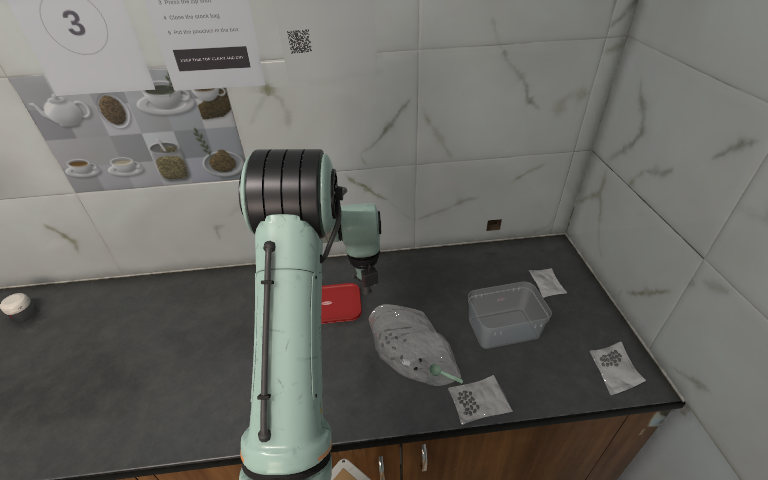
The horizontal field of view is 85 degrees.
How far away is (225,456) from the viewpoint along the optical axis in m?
0.87

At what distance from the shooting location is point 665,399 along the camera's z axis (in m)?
0.94

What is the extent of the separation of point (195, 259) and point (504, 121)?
978 millimetres

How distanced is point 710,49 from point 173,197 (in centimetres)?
124.9

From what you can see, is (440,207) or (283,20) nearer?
(283,20)

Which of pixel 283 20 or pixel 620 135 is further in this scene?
pixel 620 135

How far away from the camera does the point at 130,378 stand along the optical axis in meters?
1.02

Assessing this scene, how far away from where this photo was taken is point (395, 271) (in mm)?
1279

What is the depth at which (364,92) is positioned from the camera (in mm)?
1021

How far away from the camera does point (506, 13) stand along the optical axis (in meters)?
0.94

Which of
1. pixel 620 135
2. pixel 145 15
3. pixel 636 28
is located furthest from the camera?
pixel 620 135

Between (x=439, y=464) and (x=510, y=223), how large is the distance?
721 mm

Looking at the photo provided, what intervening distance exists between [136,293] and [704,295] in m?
1.42

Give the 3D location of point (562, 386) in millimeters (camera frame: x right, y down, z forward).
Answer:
(409, 336, 971)

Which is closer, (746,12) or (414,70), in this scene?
(746,12)

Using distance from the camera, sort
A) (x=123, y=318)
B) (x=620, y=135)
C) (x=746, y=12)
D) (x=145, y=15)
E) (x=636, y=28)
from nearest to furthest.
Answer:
(x=746, y=12) < (x=145, y=15) < (x=636, y=28) < (x=620, y=135) < (x=123, y=318)

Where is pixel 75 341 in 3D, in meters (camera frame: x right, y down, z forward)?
(-0.811, 0.267, 1.113)

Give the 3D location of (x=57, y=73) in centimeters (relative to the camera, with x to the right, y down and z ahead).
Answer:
(-70.8, -36.1, 91.9)

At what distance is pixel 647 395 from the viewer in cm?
94.8

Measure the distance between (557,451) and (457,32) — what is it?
104.2cm

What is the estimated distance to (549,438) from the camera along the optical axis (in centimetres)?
101.1

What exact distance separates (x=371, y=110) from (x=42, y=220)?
93.6cm

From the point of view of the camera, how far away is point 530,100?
3.546ft
